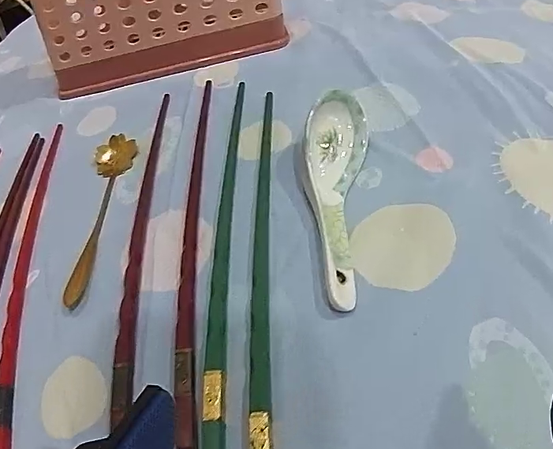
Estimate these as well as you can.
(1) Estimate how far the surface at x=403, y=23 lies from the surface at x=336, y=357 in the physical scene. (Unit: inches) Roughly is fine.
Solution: 11in
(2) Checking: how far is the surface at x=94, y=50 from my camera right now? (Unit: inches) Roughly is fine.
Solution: 13in
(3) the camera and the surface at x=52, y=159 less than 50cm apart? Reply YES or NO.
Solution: YES
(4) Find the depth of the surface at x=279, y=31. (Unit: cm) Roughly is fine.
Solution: 35cm
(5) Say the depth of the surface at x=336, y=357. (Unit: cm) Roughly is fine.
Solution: 17cm
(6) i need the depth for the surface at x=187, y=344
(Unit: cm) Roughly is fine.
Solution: 18cm
